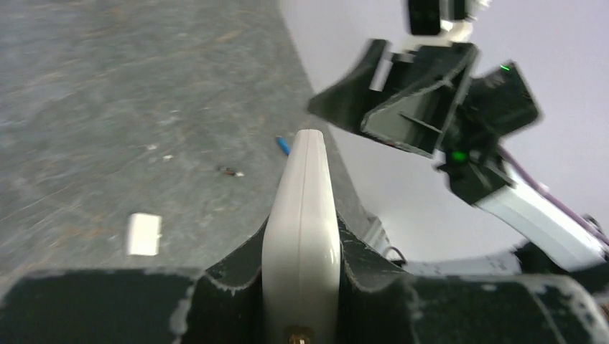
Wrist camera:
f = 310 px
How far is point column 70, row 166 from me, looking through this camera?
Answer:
Around 33.2cm
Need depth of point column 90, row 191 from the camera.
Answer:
Around 34.1cm
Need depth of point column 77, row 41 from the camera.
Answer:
Around 37.5cm
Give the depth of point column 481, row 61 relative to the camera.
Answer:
Around 69.8cm
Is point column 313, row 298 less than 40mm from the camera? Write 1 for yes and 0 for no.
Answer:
0
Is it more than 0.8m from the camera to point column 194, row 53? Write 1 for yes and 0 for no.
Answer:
0
